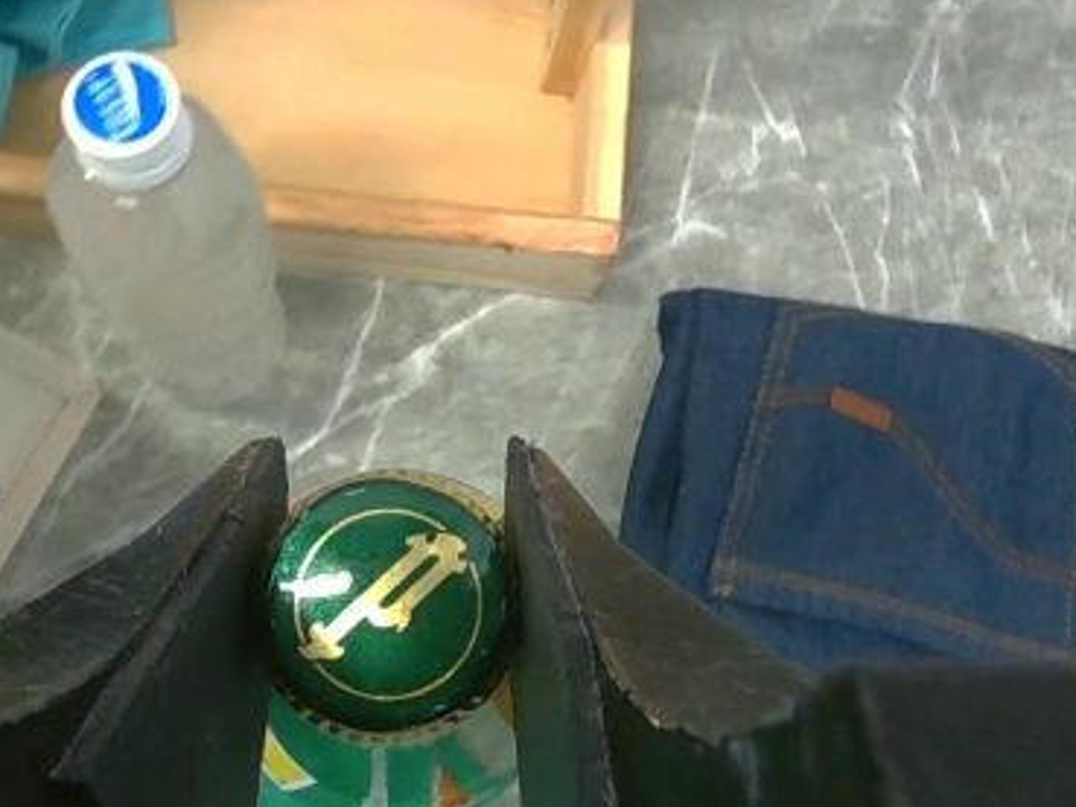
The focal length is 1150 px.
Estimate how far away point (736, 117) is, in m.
0.54
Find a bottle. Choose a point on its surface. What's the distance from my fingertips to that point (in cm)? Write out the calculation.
Where the fingertips would meet: pixel (392, 471), depth ≈ 14.9 cm
Bottle: pixel (156, 196), depth ≈ 31.7 cm
Forward = object depth - fingertip depth = 31.7 - 14.9 = 16.8 cm
Right of the fingertips ≈ -7.1 cm
Down from the fingertips ≈ -5.5 cm
Straight-line distance = √(forward² + right² + down²) = √(16.8² + (-7.1)² + (-5.5)²) = 19.0 cm
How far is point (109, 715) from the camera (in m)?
0.07
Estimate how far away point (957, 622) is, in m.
0.45
